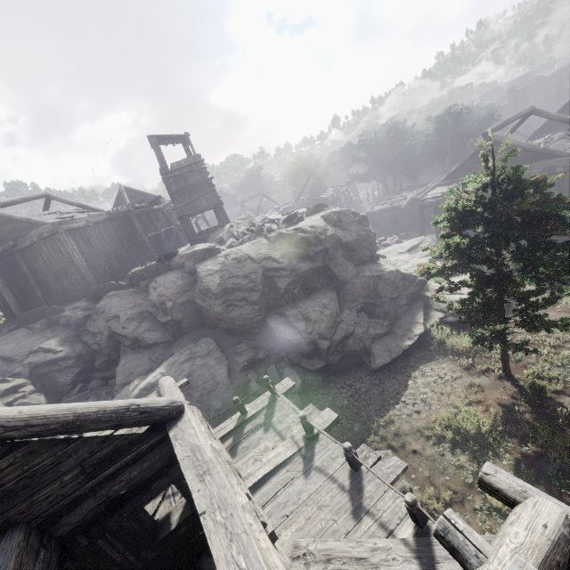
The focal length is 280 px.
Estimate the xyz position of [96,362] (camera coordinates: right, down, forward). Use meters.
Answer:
(-11.76, 4.87, 17.80)

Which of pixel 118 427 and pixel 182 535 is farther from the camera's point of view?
pixel 182 535

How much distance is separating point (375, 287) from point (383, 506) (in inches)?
427

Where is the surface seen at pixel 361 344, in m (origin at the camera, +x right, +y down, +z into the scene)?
(3.60, 2.80, 13.47)

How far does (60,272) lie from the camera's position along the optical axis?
2180 centimetres

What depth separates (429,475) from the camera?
821 centimetres

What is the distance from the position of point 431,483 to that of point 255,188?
78006mm

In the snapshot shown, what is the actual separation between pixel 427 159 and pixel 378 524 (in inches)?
1786

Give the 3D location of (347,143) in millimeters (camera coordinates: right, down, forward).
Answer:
(9983, -22444, 45312)

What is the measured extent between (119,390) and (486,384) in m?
17.0

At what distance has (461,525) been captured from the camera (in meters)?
2.57

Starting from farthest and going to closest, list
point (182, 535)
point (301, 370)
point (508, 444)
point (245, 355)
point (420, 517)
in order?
point (245, 355), point (301, 370), point (508, 444), point (182, 535), point (420, 517)

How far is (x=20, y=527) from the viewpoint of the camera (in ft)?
12.9

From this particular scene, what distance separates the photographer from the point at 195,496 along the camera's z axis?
3494 mm

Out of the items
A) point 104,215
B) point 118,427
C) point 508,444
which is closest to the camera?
point 118,427

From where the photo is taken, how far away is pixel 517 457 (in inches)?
313

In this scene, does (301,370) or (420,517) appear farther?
(301,370)

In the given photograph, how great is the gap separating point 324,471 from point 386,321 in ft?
30.3

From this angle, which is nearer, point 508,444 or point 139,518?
point 139,518

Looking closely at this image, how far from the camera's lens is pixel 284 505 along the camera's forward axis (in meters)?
6.04

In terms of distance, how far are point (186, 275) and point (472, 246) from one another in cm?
1389

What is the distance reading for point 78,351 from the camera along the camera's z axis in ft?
58.5

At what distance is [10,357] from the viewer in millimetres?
16141
